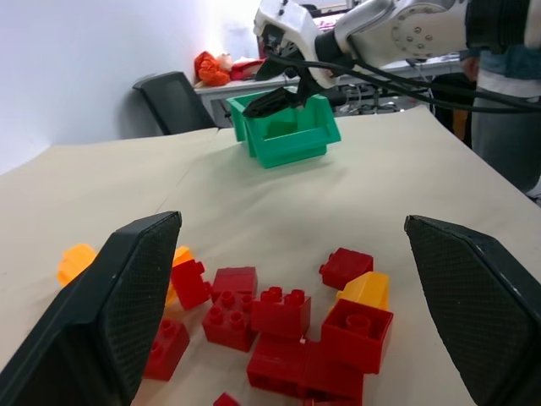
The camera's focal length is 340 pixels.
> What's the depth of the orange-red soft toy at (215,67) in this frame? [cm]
It's about 155.3 centimetres away.
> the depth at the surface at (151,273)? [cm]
I'd say 7.8 centimetres.
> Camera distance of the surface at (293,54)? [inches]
About 13.7 inches from the camera.
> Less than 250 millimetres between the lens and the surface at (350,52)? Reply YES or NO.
NO
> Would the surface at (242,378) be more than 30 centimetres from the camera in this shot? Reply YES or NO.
NO
